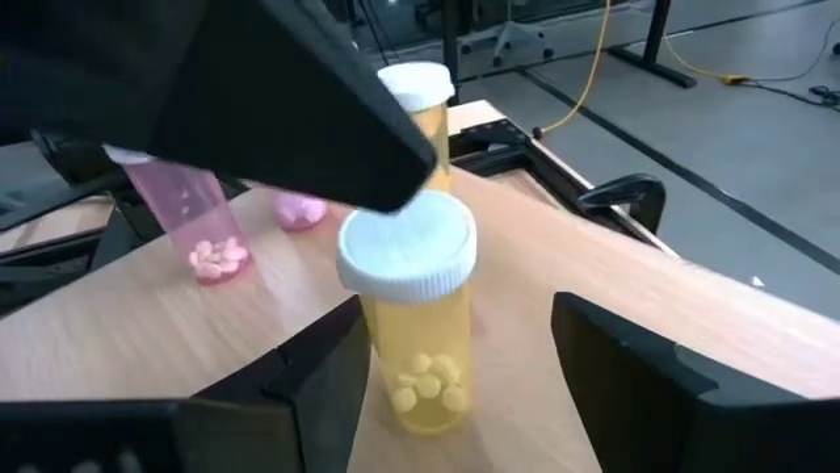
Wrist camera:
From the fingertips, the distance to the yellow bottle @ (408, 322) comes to 3 cm.
